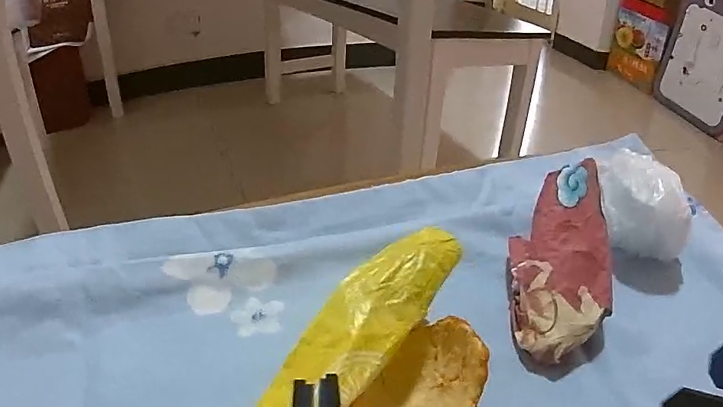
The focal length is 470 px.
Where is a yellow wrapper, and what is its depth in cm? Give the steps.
Position in the image: (372, 309)
Edge pixels: (322, 307), (386, 361)
Size in pixels = √((386 - 322)² + (361 - 307)²) = 84 px
True size ≈ 2.7 cm
Distance from the camera = focal length · true size / size in pixels = 470 · 2.7 / 84 = 15.1 cm
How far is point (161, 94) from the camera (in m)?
1.66
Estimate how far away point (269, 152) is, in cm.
131.1
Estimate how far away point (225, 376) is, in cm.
17.3
